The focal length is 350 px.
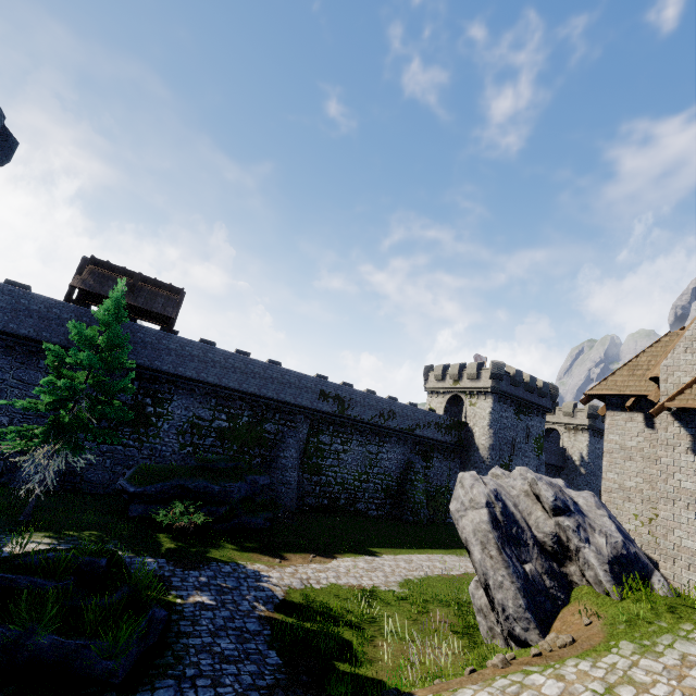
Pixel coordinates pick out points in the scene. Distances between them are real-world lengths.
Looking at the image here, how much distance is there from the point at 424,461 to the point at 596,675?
2901 cm

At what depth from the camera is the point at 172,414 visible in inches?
936

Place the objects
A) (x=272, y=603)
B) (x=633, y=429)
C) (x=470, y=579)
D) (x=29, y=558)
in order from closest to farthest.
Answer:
(x=29, y=558), (x=272, y=603), (x=633, y=429), (x=470, y=579)

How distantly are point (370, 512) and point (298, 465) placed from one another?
8864 millimetres

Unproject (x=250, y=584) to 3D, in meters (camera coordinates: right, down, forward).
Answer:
(-3.69, 8.96, 13.19)

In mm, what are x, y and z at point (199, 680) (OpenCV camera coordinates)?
(-3256, 7287, 7633)

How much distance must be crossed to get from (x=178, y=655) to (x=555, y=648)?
28.9 ft

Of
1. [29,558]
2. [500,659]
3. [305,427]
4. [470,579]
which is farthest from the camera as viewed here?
[305,427]

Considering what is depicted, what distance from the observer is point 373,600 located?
14.2m

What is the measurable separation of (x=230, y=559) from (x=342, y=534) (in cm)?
958

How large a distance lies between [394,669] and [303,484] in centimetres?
1914

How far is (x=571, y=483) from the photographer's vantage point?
45.7 m

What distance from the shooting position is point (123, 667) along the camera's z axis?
732 centimetres

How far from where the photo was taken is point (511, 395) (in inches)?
1471

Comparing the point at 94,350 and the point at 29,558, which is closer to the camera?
the point at 29,558

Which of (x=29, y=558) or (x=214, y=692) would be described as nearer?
(x=214, y=692)

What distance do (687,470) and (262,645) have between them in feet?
42.2

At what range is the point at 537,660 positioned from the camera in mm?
7242

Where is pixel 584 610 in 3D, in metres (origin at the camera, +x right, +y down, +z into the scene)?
(6.14, 6.82, 9.03)

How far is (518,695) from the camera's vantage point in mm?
6266

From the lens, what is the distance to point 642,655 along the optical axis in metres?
6.87

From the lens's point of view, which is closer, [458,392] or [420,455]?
[420,455]

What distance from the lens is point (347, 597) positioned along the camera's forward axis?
46.3ft
